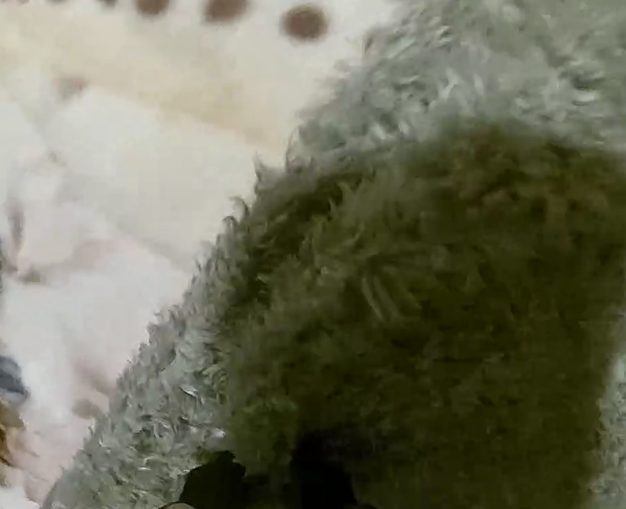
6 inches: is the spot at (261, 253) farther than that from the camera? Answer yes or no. No.
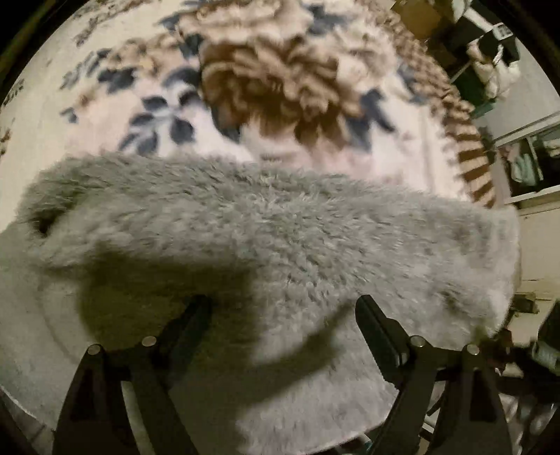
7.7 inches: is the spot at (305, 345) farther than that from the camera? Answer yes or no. No.
